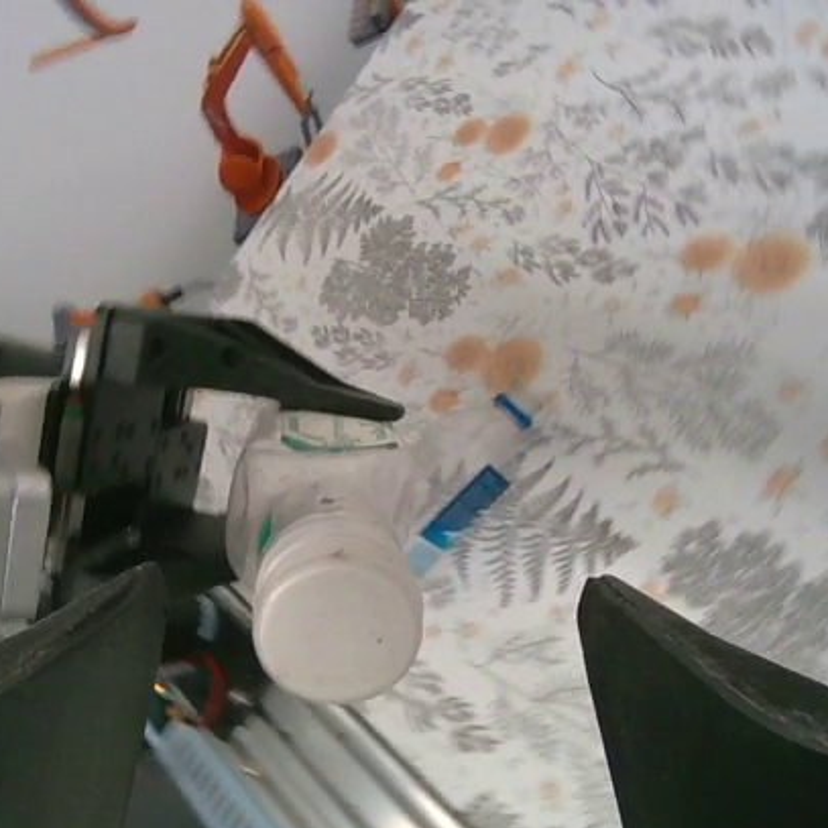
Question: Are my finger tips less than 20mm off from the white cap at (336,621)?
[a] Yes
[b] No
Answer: b

